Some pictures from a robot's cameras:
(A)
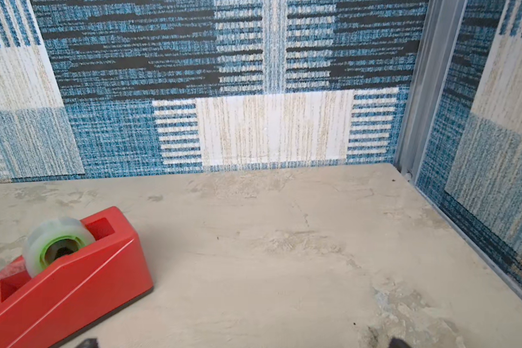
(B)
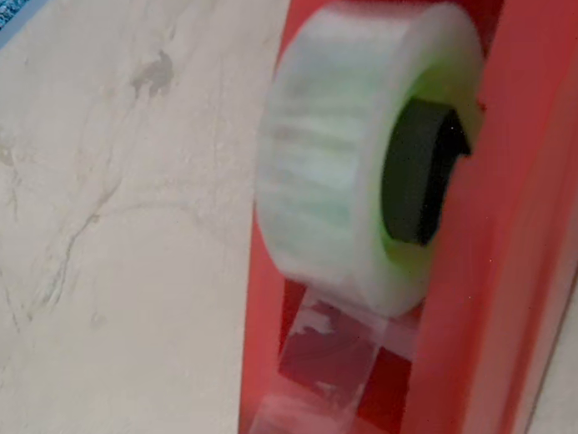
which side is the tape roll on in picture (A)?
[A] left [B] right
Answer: [A] left
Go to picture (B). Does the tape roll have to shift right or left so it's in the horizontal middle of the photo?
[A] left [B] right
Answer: [A] left
